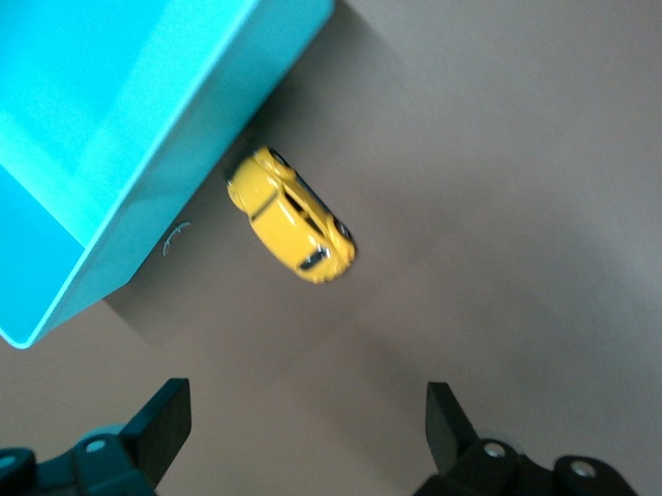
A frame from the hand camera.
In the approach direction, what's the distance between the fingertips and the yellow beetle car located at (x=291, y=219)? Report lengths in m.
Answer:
0.118 meters
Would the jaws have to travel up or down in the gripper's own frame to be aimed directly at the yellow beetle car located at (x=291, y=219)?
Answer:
up
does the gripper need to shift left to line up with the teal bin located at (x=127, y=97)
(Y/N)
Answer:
Y
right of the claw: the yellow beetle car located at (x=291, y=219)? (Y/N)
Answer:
N
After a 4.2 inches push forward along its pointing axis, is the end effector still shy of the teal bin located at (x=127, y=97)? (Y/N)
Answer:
Y
